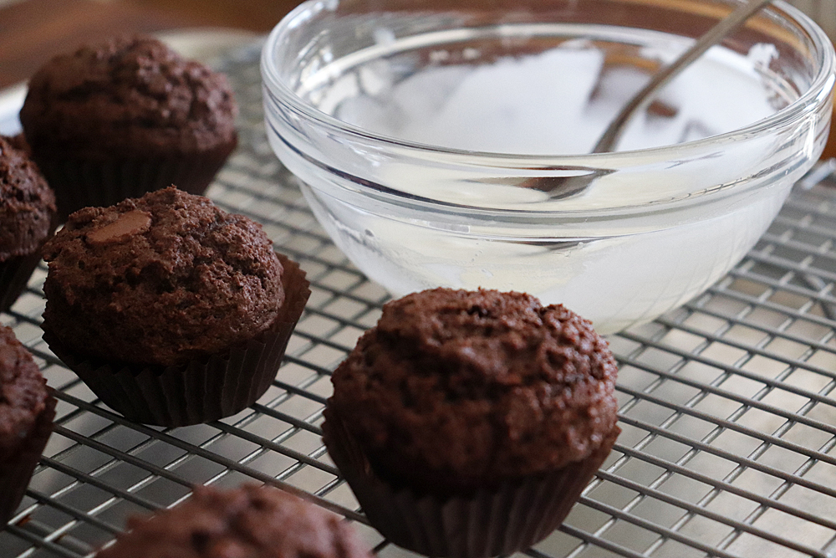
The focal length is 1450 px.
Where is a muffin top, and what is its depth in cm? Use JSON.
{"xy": [474, 389], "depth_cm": 33.6}
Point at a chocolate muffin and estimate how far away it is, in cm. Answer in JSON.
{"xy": [170, 307], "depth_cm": 37.5}
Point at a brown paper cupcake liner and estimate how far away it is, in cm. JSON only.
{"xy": [196, 377], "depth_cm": 38.6}
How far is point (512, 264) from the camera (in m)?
0.40
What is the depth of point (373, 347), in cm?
35.2
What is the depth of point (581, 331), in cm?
35.7
